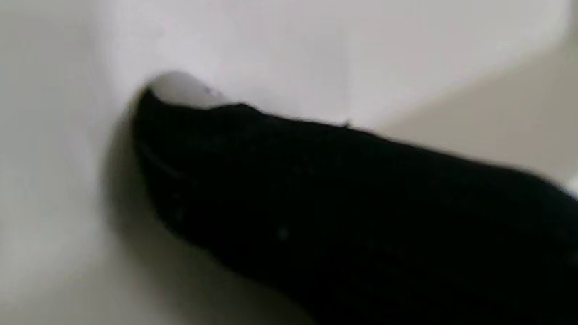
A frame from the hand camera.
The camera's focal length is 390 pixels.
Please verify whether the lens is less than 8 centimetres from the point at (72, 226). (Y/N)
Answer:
N
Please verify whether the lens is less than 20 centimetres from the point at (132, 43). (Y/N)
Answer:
Y
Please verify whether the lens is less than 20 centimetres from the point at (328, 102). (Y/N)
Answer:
Y
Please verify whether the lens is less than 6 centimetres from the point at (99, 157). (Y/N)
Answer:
N
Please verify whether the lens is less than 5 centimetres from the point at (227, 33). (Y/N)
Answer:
N
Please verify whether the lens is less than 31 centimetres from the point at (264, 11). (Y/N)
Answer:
Y
